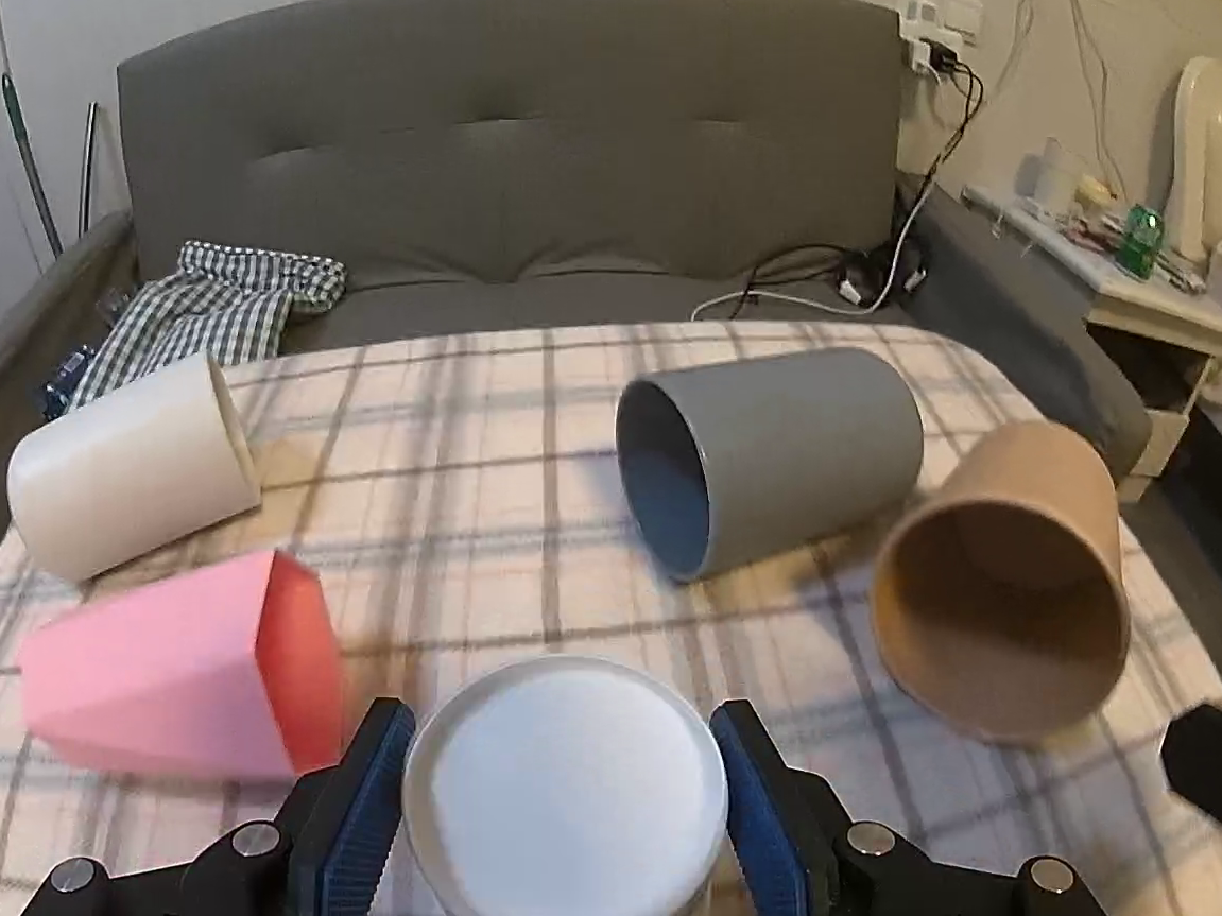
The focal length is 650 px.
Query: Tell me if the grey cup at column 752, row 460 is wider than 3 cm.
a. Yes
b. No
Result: a
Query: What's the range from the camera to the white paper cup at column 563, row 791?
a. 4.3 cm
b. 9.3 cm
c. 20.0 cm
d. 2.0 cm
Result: b
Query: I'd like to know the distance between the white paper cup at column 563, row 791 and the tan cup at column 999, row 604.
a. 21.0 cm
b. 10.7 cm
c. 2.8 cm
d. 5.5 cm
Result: a
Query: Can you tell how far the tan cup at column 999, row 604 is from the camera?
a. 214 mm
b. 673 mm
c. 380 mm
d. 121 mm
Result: a
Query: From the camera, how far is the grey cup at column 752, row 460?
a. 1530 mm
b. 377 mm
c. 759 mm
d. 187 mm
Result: d
